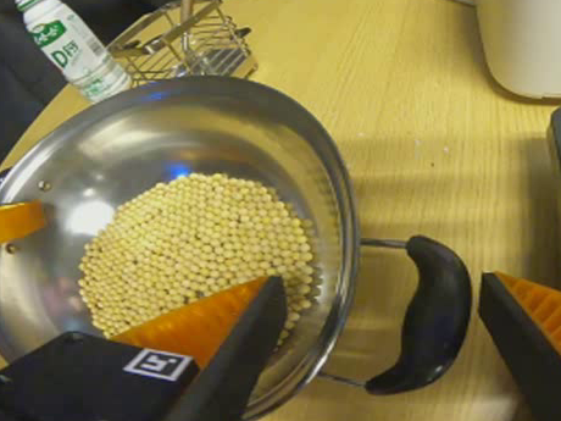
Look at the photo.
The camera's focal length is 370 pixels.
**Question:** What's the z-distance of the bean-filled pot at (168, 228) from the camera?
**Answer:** around 9.0 in

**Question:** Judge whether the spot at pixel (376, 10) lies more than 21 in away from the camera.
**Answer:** no

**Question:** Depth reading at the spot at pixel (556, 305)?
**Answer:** around 3.7 in

